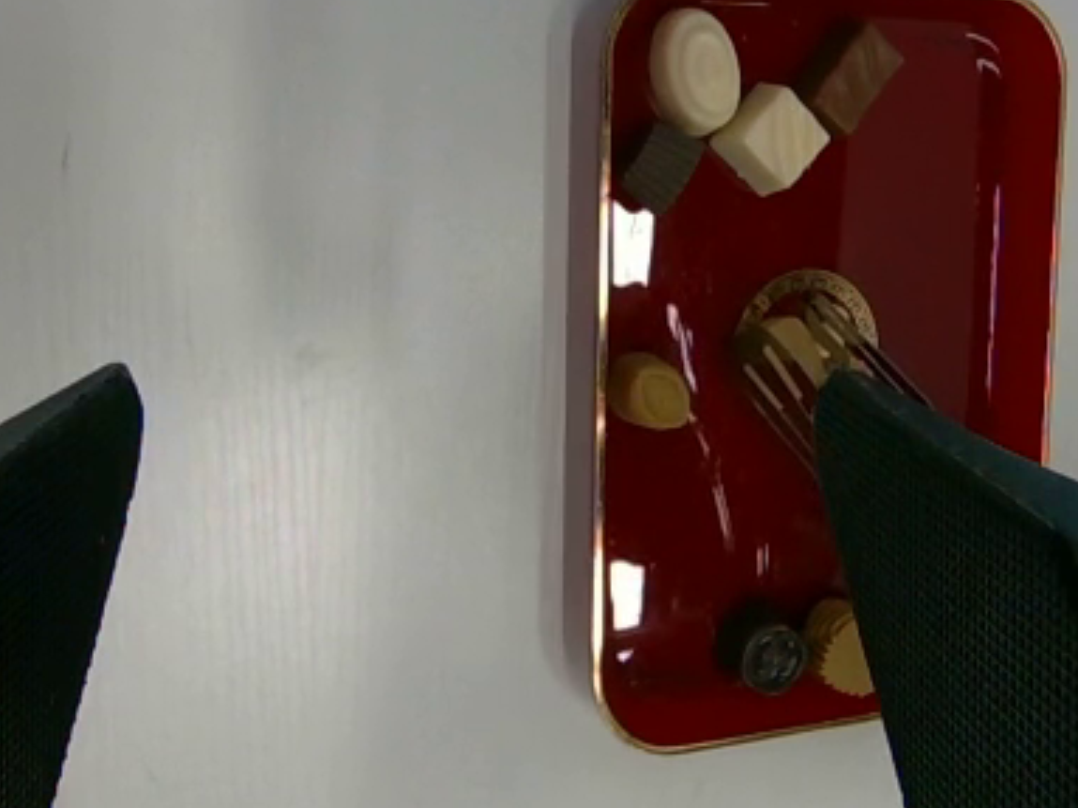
1. What gripper opening do I need for the chocolate at (851,68)?
2.3 centimetres
2. Please tell me how long the chocolate at (851,68) is.
3.3 centimetres
3. If you measured straight from the red tray at (927,209) to the chocolate at (851,68) with a ruler, what would you get?
6.3 centimetres
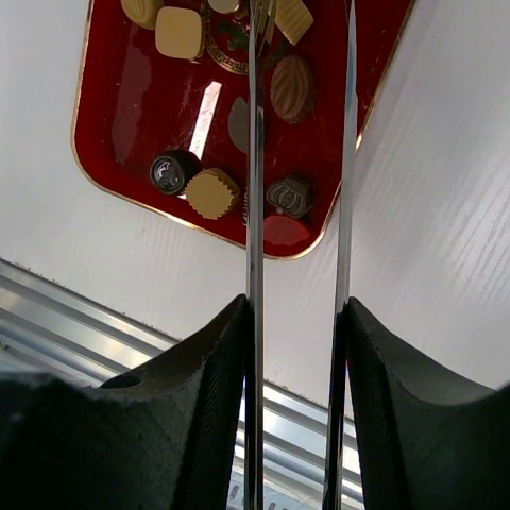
4. If you measured straight from the red tray at (138,98) to the chocolate at (292,85) with a ruler, what would you get?
10.1 centimetres
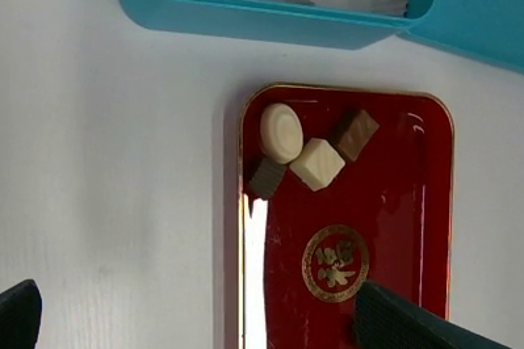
5. If you measured straight from the red tray at (384,210) to the chocolate at (355,130) with a ruler, what would you get?
6.7 centimetres
